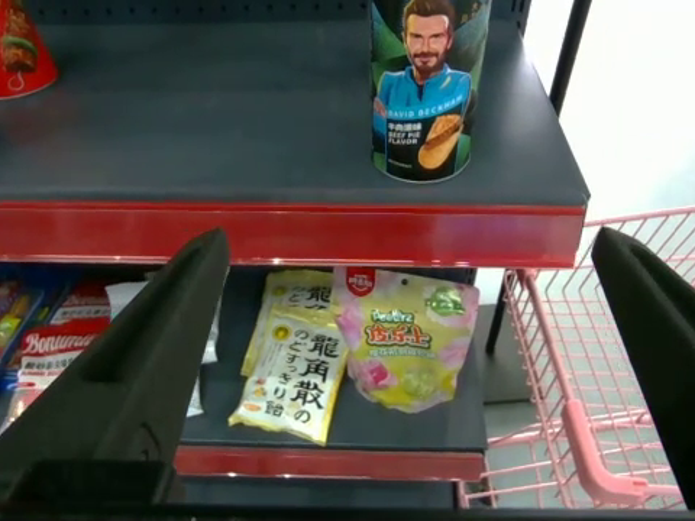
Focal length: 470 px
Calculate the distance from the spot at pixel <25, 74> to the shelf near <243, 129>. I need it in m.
Somewhere around 0.21 m.
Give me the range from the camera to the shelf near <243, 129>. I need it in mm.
It's about 358 mm away.
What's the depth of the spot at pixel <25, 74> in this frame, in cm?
That's 41 cm.
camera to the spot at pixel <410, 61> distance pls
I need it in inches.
Somewhere near 9 in.
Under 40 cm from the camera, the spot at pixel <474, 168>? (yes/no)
yes
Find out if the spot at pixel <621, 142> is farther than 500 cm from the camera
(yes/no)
no
